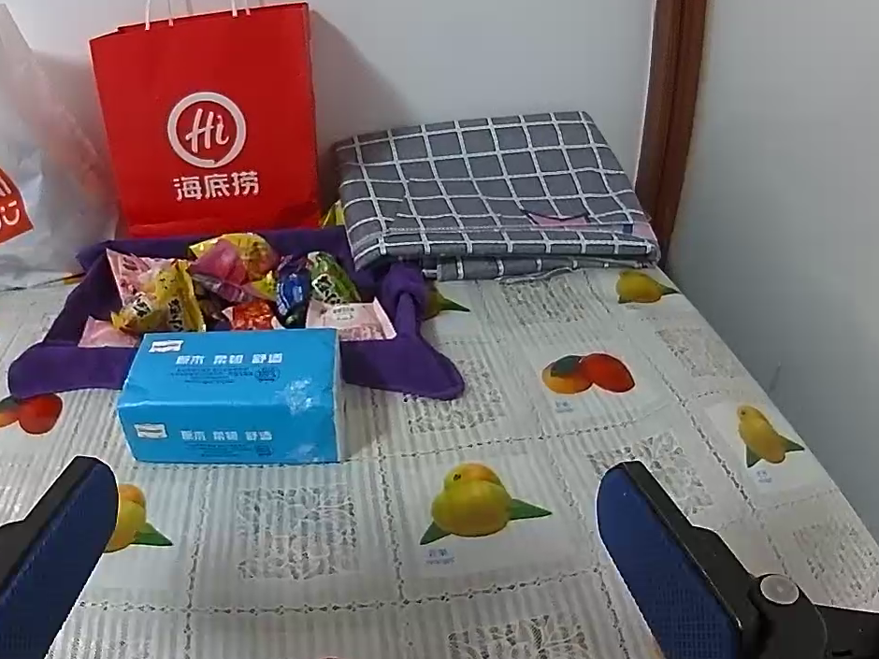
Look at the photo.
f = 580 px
1. which one closer to camera, the white plastic bag @ x=7, y=183 or the purple cloth @ x=396, y=365?
(a) the purple cloth (b) the white plastic bag
(a)
2. how far away is the red paper bag @ x=208, y=99 from the purple cloth @ x=396, y=365
(a) 52 cm (b) 33 cm (c) 82 cm
(b)
